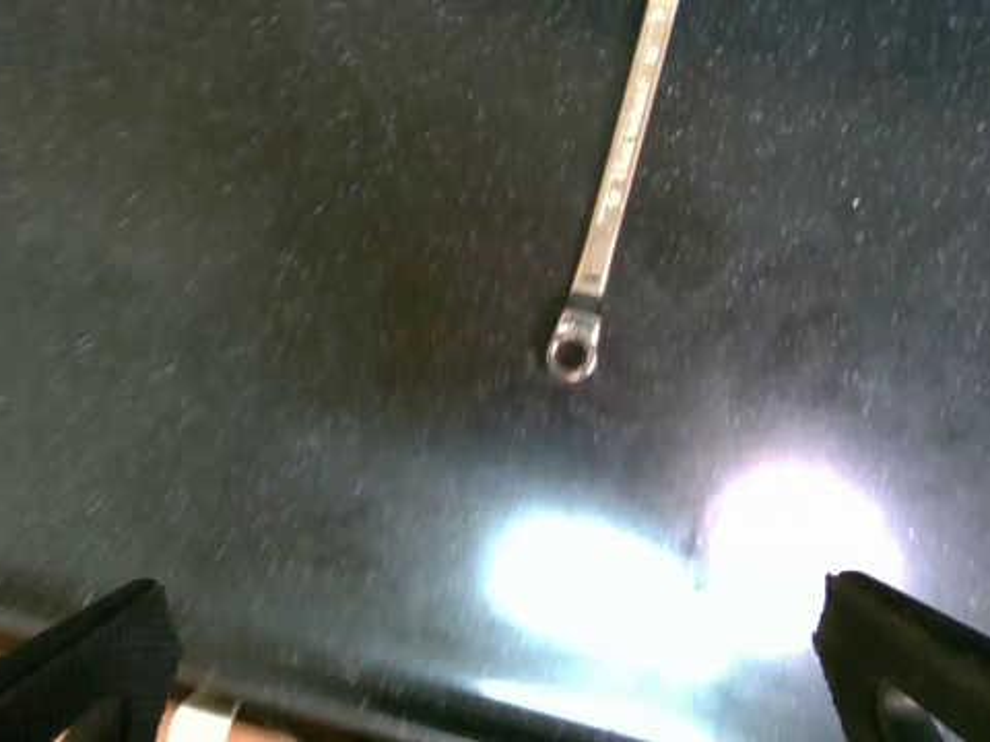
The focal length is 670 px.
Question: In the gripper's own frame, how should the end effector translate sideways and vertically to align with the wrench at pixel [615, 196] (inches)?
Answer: right by 1.5 in; up by 0.8 in

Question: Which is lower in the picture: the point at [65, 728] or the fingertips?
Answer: the point at [65, 728]

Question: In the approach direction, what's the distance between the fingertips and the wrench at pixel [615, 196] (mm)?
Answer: approx. 193 mm

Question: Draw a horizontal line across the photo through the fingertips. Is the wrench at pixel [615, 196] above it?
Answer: yes

